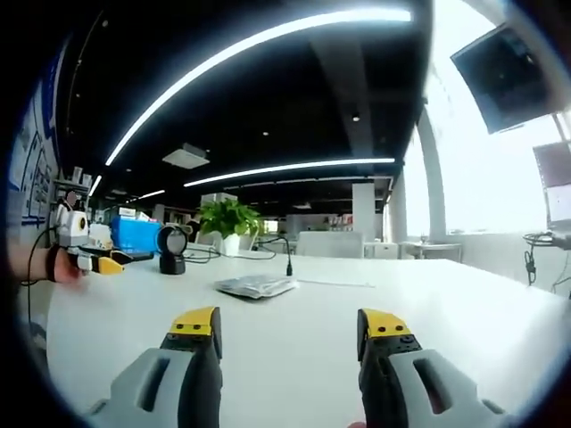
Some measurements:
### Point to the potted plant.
(230, 219)

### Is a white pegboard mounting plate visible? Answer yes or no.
No.

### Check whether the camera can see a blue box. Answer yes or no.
Yes.

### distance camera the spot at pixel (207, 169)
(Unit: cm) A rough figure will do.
460

